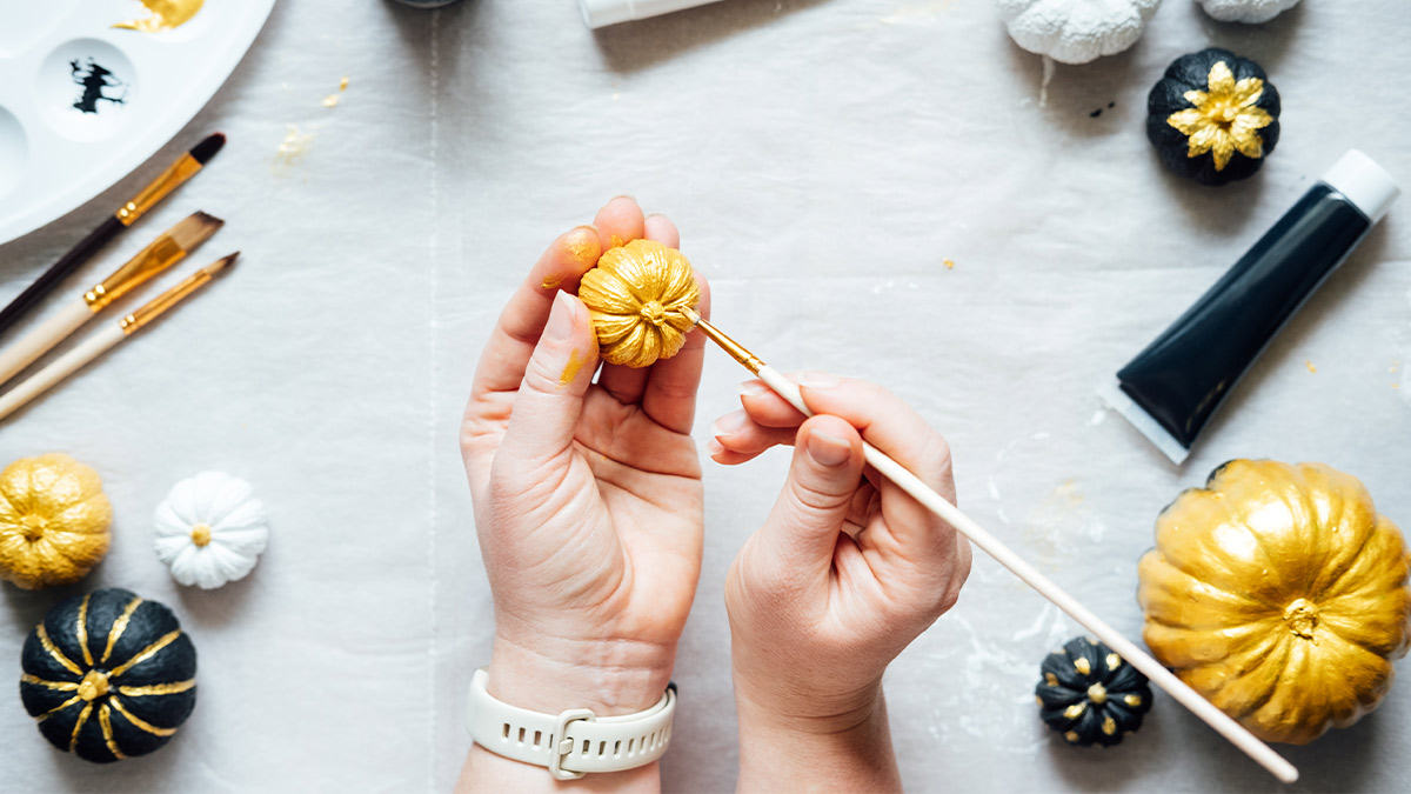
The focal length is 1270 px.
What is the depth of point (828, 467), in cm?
33.5
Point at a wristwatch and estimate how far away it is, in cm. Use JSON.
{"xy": [569, 733], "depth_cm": 37.3}
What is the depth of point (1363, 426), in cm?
44.9
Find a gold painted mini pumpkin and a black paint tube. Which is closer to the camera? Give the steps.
Gold painted mini pumpkin: pixel (640, 302), depth ≈ 35.0 cm
Black paint tube: pixel (1249, 308), depth ≈ 43.6 cm
Depths: 35.0 < 43.6
Closer to the camera: gold painted mini pumpkin
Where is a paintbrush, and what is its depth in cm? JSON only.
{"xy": [1018, 567], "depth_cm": 32.4}
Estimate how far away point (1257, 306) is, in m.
0.436
